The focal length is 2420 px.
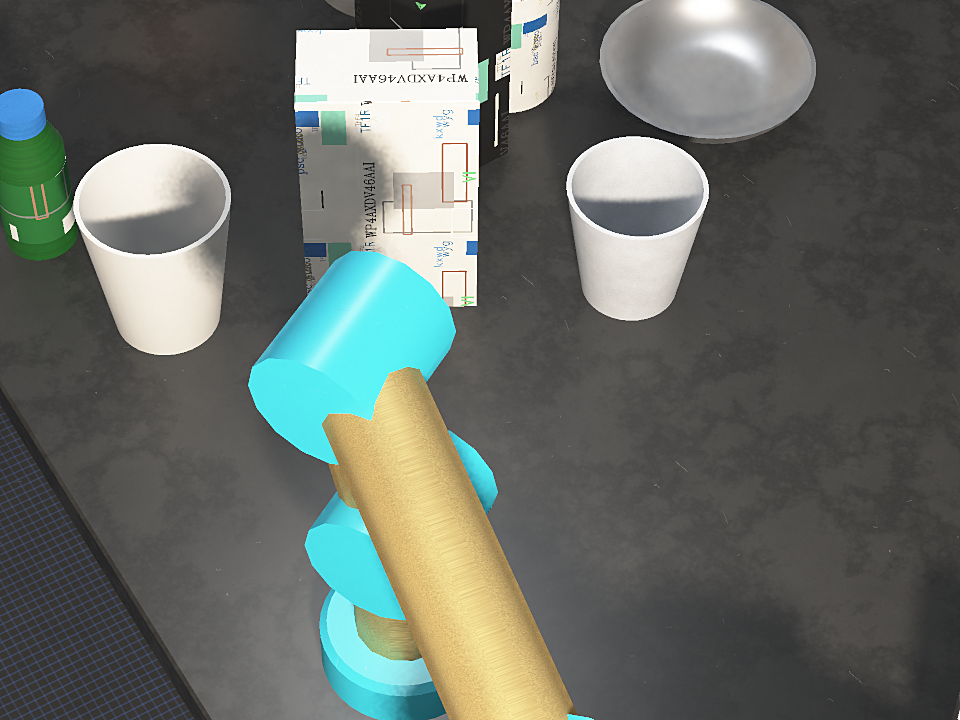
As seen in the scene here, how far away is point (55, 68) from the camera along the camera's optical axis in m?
1.600

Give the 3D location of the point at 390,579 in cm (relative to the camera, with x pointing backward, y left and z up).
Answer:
(-108.5, 4.0, -9.8)

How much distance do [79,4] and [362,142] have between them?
366mm

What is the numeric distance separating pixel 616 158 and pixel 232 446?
0.286 m

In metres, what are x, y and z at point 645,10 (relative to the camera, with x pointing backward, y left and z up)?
(-1.604, -0.110, 0.231)

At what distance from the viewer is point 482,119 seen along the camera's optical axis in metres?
1.514

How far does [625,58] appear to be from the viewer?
159.1 centimetres

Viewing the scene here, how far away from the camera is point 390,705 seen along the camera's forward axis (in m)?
1.270

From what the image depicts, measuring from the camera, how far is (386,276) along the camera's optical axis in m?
1.124

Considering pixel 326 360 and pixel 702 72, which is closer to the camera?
pixel 326 360

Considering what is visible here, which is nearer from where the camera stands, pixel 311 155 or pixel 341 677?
pixel 341 677

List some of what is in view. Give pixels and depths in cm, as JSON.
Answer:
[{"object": "bowl", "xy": [707, 67], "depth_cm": 160.1}, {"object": "bottle", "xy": [33, 180], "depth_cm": 143.9}]

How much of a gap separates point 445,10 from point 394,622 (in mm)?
383

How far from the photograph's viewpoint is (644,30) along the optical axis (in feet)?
5.266

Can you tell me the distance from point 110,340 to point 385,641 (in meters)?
0.303

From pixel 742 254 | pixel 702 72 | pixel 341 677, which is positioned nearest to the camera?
pixel 341 677

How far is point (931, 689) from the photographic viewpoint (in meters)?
1.305

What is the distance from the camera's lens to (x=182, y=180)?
1.428 meters
